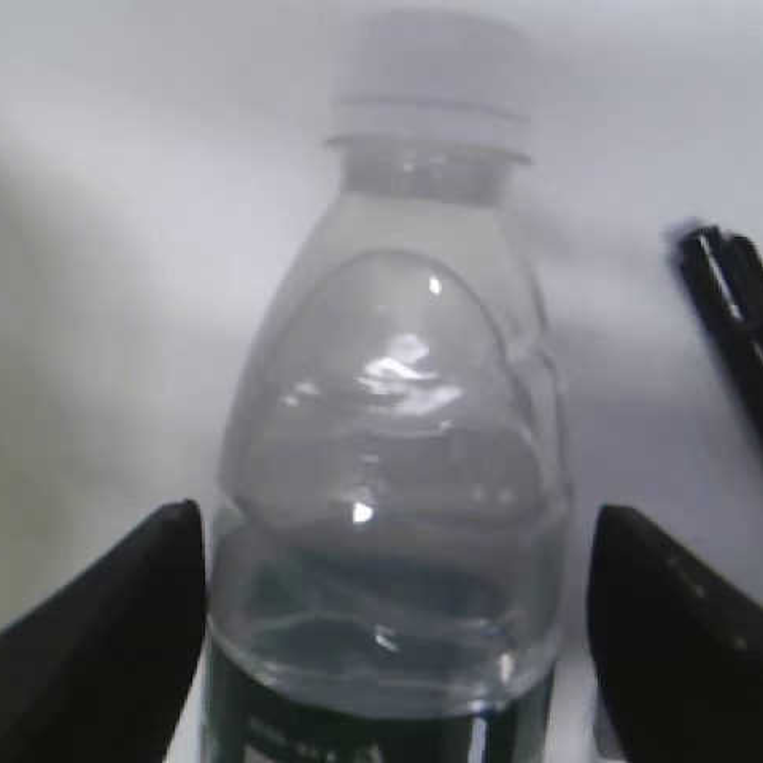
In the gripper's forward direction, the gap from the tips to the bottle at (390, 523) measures 3.5 cm.
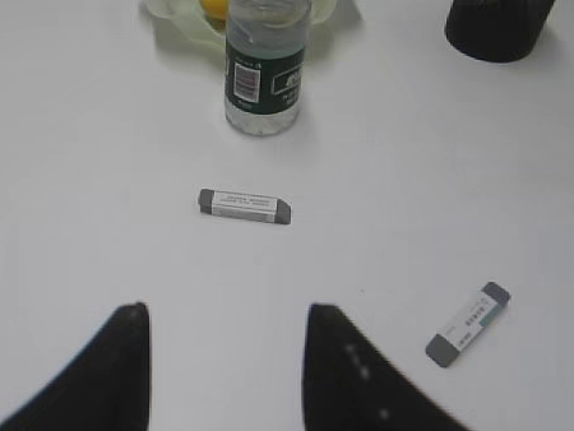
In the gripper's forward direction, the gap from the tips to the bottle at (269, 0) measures 32.6 cm.
